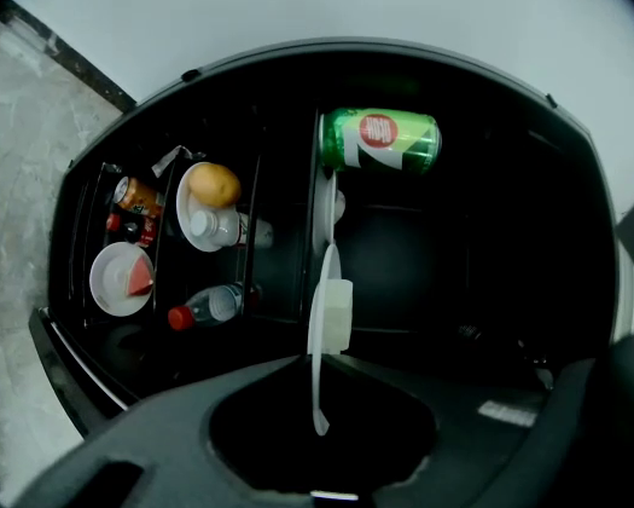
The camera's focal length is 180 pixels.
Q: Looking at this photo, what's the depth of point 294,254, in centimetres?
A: about 39.4 cm
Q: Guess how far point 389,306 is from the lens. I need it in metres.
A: about 0.377 m
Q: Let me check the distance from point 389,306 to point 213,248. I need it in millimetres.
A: about 371 mm
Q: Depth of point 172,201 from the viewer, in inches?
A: about 8.5 in
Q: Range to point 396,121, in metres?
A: about 0.142 m
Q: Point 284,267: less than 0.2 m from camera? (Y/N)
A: N
